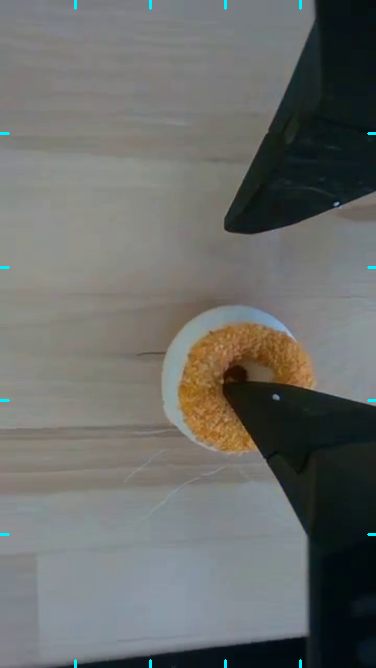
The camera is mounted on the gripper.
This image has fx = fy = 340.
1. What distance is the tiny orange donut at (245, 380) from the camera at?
9.9 centimeters.
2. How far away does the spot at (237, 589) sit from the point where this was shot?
12.6 centimeters.
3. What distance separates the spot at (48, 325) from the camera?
11.4 centimeters.
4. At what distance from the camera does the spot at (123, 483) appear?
11.9 centimeters.
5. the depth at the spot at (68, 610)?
12.1 centimeters.
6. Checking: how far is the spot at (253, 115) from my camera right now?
11.5 centimeters.
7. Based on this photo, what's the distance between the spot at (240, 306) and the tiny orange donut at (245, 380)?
2.9 centimeters.
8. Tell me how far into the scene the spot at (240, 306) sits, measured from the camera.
11.7 centimeters.
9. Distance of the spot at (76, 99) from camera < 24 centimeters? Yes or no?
Yes.
